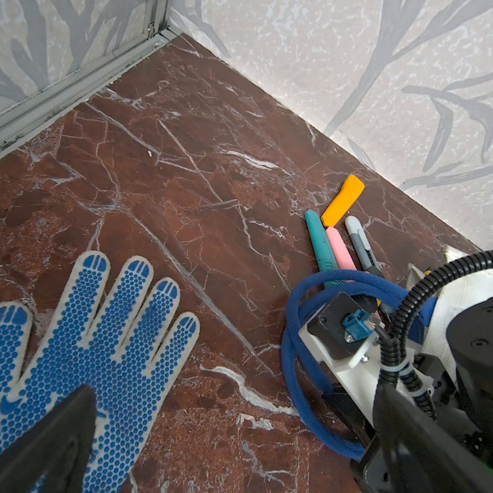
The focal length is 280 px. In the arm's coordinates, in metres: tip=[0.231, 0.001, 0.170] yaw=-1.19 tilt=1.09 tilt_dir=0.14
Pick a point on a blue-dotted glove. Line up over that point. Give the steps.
Blue-dotted glove: at (84, 342)
Going straight down, the gripper lands at: (151, 418)
Error right in the picture ≈ -0.061 m
Error up in the picture ≈ 0.049 m
Picture right, in the arm's axes = (cos(yaw), sin(yaw)) = (cos(-1.19), sin(-1.19)) = (0.372, -0.928)
Picture up, in the arm's axes = (-sin(yaw), cos(yaw)) = (0.928, 0.372)
Move = error right × picture right + error up × picture up = -0.061 × (0.372, -0.928) + 0.049 × (0.928, 0.372) = (0.023, 0.075) m
New position = tip + move = (0.231, 0.001) + (0.023, 0.075) = (0.254, 0.076) m
Length of the move = √(0.023² + 0.075²) = 0.078 m
Lined up already (within 0.02 m)? 0.078 ≥ 0.02, so no
